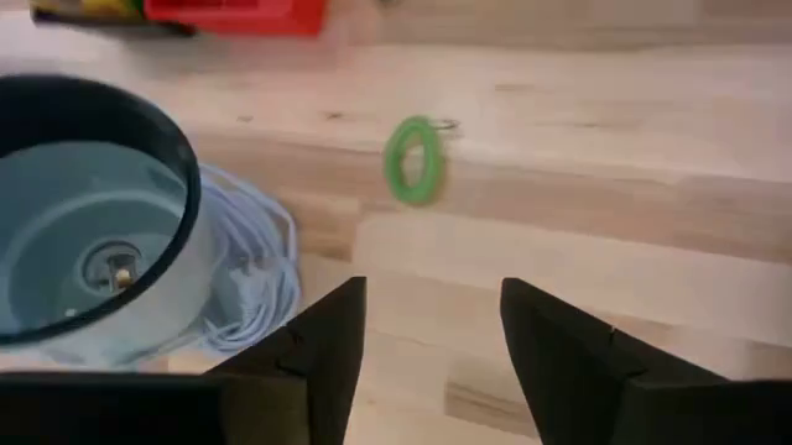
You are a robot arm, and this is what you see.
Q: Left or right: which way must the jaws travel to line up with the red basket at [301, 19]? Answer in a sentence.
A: With respect to the fingers, the red basket at [301, 19] is located on the left.
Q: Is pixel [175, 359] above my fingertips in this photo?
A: No.
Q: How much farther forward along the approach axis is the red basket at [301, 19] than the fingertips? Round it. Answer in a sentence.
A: For the fingertips to be even with the red basket at [301, 19], the arm must advance 20 centimetres.
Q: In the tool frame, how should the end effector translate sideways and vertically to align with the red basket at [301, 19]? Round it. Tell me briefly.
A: Shift 7 centimetres left and 9 centimetres up.
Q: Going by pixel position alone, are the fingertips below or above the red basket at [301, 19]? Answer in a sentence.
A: In the frame, the fingertips are below the red basket at [301, 19].
